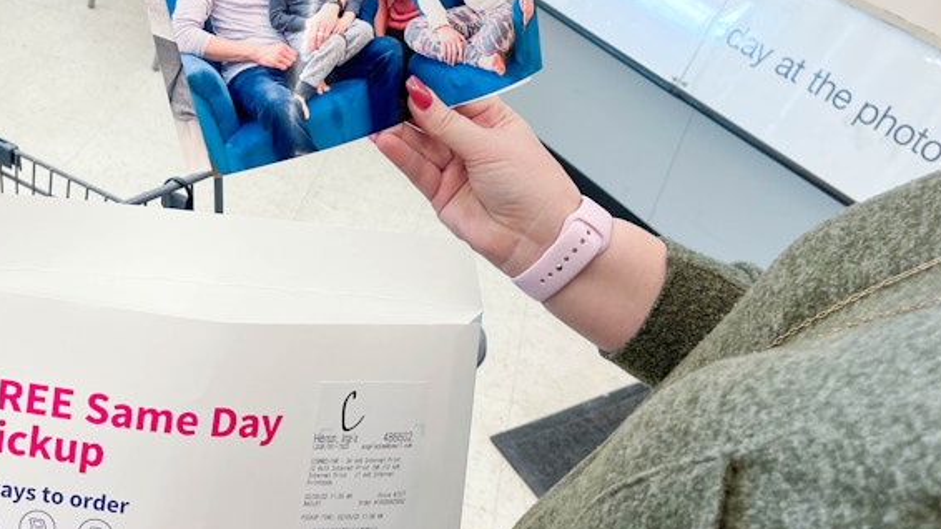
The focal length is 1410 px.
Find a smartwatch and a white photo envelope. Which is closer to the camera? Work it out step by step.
Smartwatch: at (569, 252), depth ≈ 89.1 cm
White photo envelope: at (192, 431), depth ≈ 67.9 cm
Compare the depths: 67.9 < 89.1
Closer: white photo envelope
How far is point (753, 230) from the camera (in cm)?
173.8
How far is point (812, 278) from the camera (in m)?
0.634
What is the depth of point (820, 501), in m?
0.516
